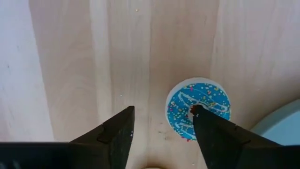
### For the small blue sprinkled donut at 210,95, what's the left/right correction for the gripper?
[A] right by 0.030 m [B] left by 0.030 m
[A]

### In the gripper frame, how far must I translate up or down so I'm aligned with the small blue sprinkled donut at 210,95?
up by 0.014 m

### What's the z-distance of the small blue sprinkled donut at 210,95 from the camera?
[A] 0.102 m [B] 0.049 m [C] 0.148 m [D] 0.071 m
[A]

